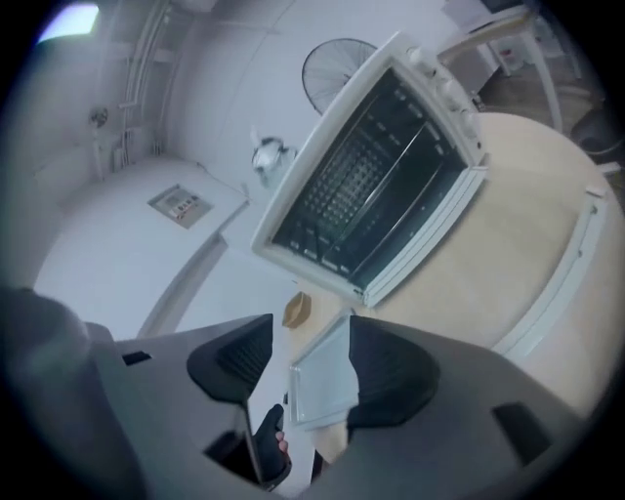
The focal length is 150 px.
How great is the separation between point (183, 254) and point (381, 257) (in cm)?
131.9

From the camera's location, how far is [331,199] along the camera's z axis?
0.44m

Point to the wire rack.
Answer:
(360, 177)

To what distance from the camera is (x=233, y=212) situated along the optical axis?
4.965ft

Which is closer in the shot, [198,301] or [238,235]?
[198,301]

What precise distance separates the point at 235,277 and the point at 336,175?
124.4 centimetres

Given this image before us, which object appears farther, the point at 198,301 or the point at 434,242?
the point at 198,301

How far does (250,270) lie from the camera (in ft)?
4.56

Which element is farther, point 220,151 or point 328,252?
point 220,151

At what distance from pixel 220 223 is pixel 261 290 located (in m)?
0.78

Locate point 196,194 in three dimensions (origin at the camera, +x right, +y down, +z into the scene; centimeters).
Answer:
(-125.8, -57.8, 136.5)

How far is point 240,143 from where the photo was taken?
1371 millimetres

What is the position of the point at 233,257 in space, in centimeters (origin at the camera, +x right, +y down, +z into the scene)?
(-75.3, 10.6, 137.4)

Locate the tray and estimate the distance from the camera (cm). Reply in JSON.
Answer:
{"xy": [322, 382], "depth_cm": 28.1}

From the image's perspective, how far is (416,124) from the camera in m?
0.19

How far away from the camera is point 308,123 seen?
1.20 metres

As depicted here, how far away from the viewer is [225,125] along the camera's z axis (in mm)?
1245

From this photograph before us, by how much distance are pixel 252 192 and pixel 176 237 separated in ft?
3.41

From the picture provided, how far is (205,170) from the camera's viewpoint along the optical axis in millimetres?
1604
